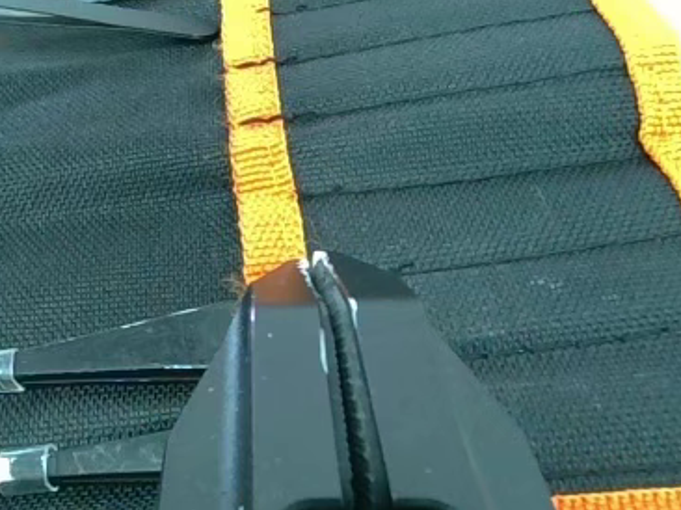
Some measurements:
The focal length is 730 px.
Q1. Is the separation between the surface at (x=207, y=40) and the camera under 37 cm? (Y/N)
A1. Y

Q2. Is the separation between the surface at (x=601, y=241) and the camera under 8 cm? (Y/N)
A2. N

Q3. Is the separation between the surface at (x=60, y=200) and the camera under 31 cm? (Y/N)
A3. Y

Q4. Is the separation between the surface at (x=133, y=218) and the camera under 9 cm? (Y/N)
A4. N

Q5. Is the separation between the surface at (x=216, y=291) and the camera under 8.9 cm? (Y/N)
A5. N

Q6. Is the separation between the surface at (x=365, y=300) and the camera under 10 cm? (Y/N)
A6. Y

